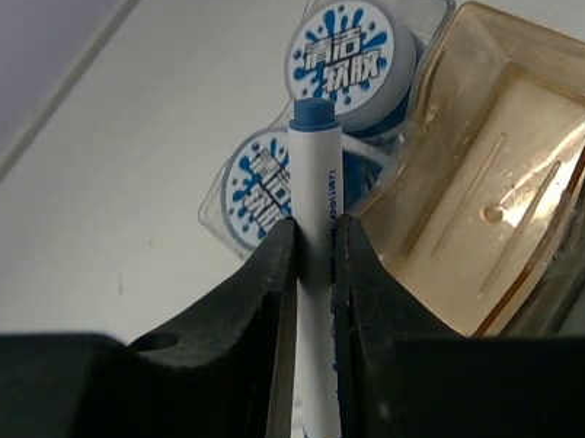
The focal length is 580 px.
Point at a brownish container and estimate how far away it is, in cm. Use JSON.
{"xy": [517, 104], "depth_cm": 29.6}
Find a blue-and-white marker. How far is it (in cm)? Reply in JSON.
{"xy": [316, 176], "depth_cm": 13.9}
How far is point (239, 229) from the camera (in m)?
0.286
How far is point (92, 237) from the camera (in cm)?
45.7
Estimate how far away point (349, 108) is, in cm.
26.3
